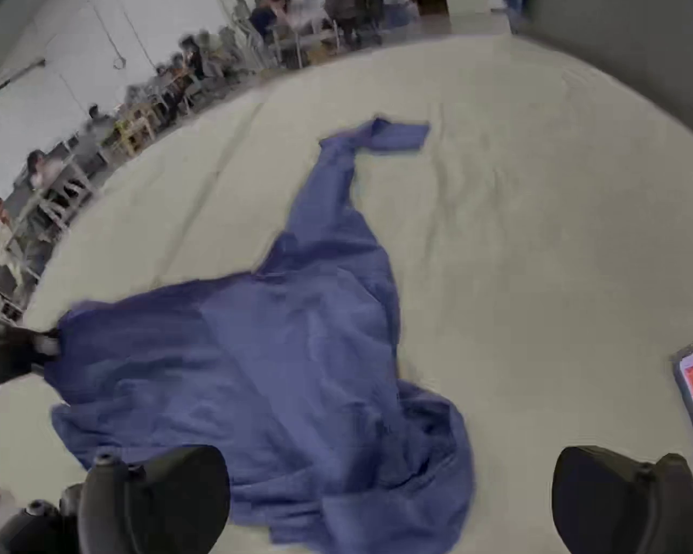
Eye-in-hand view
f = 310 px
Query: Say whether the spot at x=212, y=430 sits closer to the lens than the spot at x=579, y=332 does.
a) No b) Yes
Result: a)
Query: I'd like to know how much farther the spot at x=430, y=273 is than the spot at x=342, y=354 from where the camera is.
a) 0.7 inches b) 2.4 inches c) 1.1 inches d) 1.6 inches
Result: d)
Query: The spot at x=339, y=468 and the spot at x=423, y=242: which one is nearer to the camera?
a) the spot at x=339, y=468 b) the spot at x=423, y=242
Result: a)
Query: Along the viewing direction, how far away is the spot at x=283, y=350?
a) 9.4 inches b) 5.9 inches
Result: a)
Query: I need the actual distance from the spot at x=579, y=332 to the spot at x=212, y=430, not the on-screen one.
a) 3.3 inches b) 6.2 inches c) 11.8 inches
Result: c)
